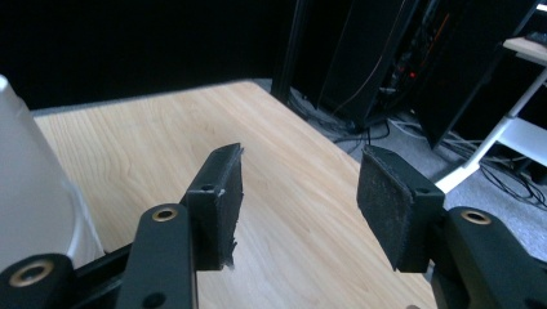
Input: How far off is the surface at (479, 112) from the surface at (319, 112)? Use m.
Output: About 0.990m.
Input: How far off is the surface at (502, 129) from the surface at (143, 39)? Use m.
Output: About 1.781m.
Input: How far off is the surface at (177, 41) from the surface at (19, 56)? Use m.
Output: About 0.558m.
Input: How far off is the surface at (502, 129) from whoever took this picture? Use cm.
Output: Approximately 143.6cm.
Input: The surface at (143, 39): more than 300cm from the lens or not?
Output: No
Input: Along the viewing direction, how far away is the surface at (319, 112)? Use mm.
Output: It's 1871mm away.
